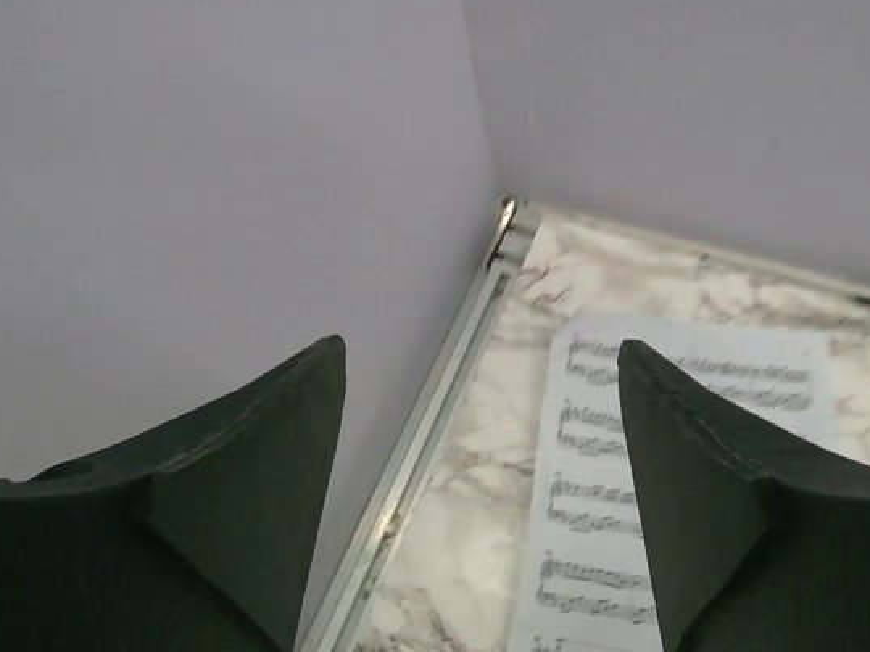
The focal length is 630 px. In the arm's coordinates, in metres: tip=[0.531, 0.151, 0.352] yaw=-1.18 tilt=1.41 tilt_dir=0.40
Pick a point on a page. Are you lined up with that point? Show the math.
Page: pixel (585, 588)
Spot straight below the gripper: (530, 547)
Error right in the image: about 0.036 m
Error up in the image: about -0.026 m
Image right, in the arm's axes = (cos(yaw), sin(yaw)) = (cos(-1.18), sin(-1.18)) = (0.381, -0.925)
Image up, in the arm's axes = (-sin(yaw), cos(yaw)) = (0.925, 0.381)
Move = error right * image right + error up * image up = 0.036 * (0.381, -0.925) + (-0.026) * (0.925, 0.381) = (-0.010, -0.043) m
Goal = tip + move = (0.531, 0.151) + (-0.010, -0.043) = (0.521, 0.108) m
Length of the move = sqrt((-0.010)^2 + (-0.043)^2) = 0.044 m
Lined up (within 0.02 m)? 0.044 >= 0.02, so no
